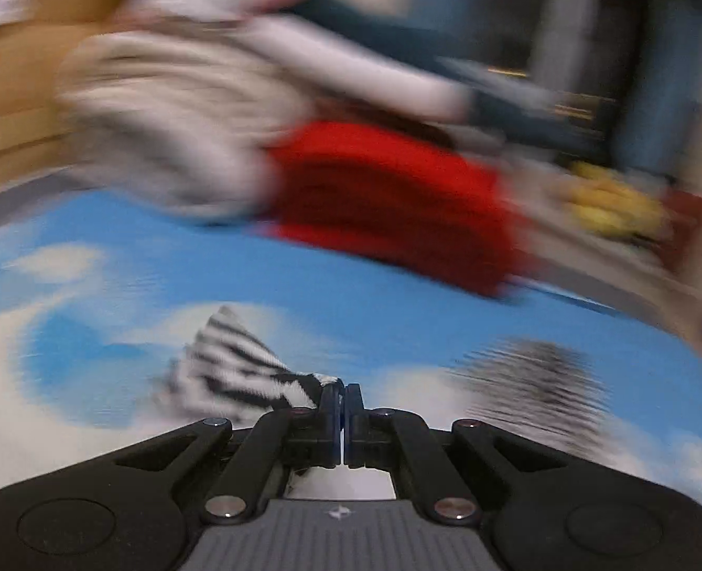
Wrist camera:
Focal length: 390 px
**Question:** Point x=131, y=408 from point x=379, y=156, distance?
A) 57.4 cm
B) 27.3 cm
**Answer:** A) 57.4 cm

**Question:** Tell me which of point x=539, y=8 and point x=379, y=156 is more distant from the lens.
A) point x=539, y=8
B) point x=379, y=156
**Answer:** A) point x=539, y=8

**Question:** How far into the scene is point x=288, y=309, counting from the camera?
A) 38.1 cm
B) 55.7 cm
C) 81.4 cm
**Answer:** B) 55.7 cm

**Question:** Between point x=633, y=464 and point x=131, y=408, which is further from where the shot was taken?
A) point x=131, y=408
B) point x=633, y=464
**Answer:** B) point x=633, y=464

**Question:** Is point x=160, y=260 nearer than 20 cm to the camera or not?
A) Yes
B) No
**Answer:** B) No

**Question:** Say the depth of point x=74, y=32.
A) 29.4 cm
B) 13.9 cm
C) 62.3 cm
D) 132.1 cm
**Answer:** C) 62.3 cm

